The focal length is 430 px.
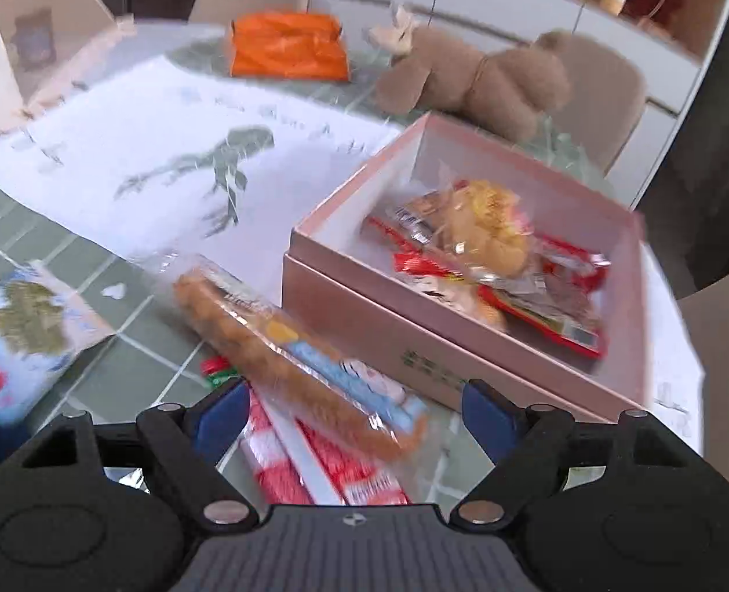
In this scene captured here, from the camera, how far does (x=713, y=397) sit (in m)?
0.503

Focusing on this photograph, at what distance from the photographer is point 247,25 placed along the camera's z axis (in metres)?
0.449

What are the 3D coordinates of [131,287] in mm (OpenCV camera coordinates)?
(-146, -5, 244)

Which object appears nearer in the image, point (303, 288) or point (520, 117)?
point (303, 288)

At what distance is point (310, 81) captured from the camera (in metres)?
0.496

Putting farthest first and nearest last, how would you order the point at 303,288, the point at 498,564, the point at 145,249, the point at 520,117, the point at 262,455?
the point at 520,117, the point at 145,249, the point at 303,288, the point at 262,455, the point at 498,564

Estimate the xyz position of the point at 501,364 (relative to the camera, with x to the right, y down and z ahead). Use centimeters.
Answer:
(6.3, 3.2, 19.1)

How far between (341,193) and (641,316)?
0.191m

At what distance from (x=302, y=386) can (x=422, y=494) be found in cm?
8.1

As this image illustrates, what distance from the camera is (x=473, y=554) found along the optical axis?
1.92 inches

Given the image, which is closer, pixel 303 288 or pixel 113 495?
pixel 113 495

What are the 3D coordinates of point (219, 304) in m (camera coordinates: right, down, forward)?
(-0.072, 0.004, 0.207)

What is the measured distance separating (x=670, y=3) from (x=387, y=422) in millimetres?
1640

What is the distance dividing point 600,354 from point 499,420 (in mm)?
190

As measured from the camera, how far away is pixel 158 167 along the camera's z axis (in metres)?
0.329

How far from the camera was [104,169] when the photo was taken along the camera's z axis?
1.039ft

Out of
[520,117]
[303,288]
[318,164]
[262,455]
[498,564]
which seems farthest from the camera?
[520,117]

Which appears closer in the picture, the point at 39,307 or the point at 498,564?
the point at 498,564

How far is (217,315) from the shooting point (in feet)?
0.666

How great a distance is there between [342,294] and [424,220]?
0.379 ft

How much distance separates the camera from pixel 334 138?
40.3 cm

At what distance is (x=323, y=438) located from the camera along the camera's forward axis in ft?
0.636

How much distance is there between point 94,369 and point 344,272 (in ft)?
0.488
